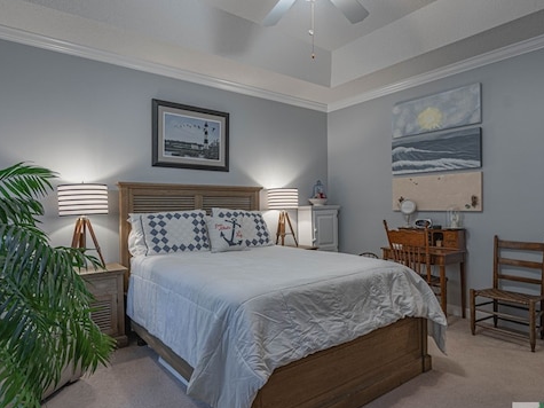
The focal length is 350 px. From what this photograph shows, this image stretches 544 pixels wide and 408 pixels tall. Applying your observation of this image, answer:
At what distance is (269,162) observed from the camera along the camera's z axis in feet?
15.0

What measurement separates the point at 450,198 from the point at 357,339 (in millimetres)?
2379

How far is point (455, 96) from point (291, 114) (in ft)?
6.44

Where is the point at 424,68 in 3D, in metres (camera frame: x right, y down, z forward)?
(1.63, -1.45, 3.84)

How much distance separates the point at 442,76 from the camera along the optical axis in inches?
154

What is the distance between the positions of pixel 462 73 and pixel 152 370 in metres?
4.04

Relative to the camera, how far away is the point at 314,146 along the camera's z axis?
16.7 ft

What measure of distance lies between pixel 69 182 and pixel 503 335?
4108 mm

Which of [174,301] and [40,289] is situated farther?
[174,301]

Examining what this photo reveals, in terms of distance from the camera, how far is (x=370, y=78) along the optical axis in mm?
4103

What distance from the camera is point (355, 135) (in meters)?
4.85

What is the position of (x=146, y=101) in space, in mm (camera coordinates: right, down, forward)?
(-1285, -1043, 3580)

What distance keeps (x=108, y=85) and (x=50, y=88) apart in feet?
1.61

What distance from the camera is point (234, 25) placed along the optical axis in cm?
347

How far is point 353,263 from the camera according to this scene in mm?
2497

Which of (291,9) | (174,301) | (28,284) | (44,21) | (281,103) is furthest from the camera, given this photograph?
(281,103)

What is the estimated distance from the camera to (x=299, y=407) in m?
1.82

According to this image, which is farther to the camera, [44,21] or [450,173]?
[450,173]

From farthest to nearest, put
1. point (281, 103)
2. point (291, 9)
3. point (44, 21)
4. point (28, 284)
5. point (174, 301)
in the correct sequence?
point (281, 103)
point (291, 9)
point (44, 21)
point (174, 301)
point (28, 284)

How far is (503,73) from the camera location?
3467mm

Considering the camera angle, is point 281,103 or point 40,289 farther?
point 281,103

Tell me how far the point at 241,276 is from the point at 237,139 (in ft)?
8.15

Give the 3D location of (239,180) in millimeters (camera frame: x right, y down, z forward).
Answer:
(-390, -282, 4272)
